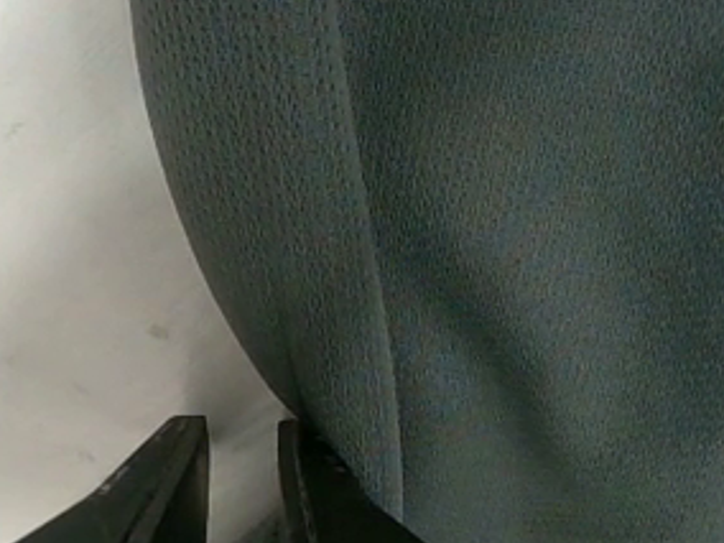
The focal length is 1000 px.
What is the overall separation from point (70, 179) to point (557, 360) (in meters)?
0.069

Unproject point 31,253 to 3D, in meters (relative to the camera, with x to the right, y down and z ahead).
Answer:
(-0.046, -0.002, 0.134)

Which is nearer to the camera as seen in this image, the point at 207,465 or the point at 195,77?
the point at 195,77

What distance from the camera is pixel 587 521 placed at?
0.149m

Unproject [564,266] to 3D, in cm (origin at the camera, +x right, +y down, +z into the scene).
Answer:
(2.6, 0.0, 13.0)

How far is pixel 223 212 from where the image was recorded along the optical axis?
123 mm

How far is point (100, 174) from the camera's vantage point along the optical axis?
0.416 feet

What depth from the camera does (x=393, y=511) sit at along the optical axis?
0.143 meters

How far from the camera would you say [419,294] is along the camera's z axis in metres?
0.132

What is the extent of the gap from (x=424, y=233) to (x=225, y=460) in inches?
2.03

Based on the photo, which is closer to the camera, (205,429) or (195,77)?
(195,77)

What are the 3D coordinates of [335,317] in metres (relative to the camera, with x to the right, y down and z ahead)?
(-0.004, 0.006, 0.129)

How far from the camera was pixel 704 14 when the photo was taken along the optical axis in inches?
4.53

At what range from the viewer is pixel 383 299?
0.433 feet

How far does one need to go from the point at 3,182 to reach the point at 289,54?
4.3cm

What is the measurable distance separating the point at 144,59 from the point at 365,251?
0.036 meters

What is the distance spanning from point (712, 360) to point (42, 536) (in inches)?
3.47

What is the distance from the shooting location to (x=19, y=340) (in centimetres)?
14.2

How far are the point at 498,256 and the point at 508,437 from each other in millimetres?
30

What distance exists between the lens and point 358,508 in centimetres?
10.2
